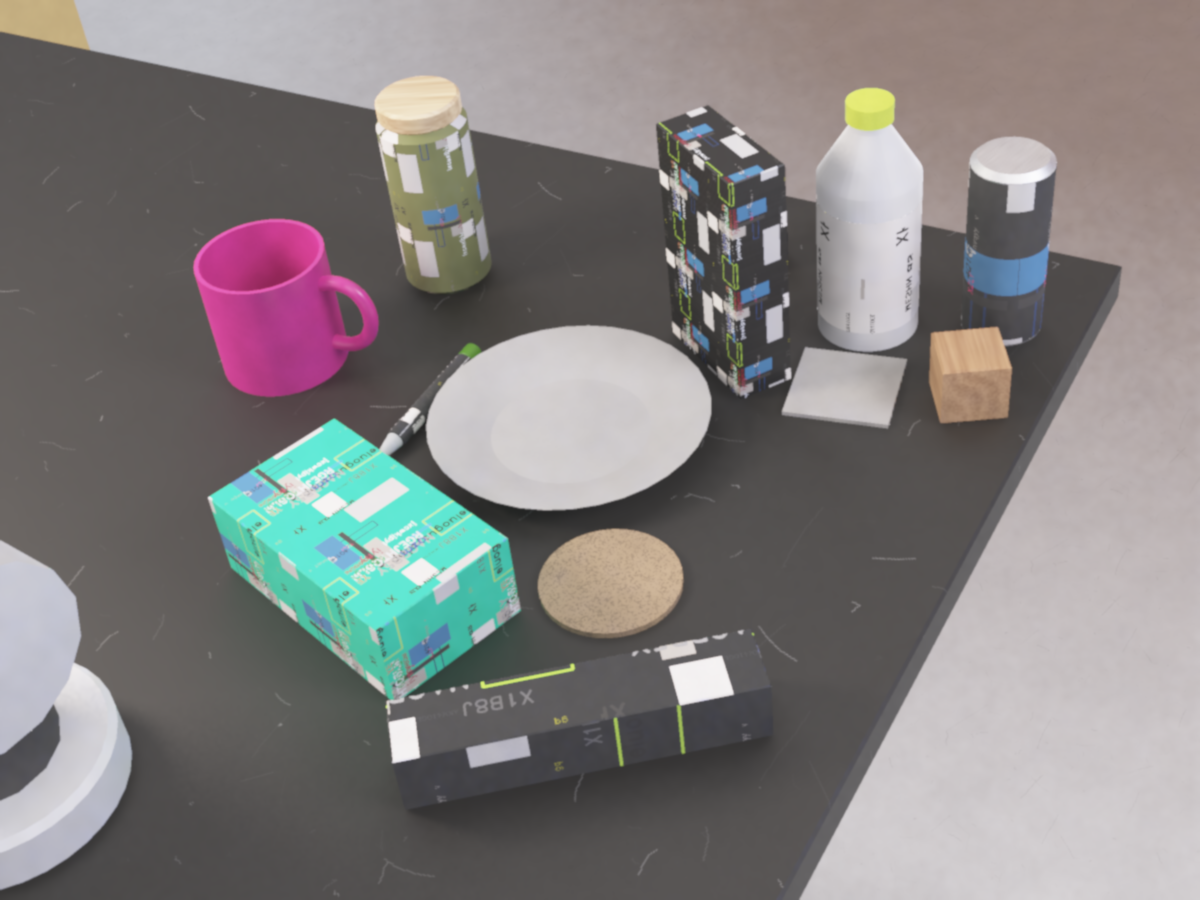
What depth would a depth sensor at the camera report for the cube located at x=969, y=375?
1.038 meters

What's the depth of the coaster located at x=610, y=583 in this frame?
0.980 meters

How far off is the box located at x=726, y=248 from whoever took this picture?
1.032 meters

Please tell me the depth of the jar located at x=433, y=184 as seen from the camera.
1.158 meters

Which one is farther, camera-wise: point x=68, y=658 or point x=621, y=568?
point x=621, y=568

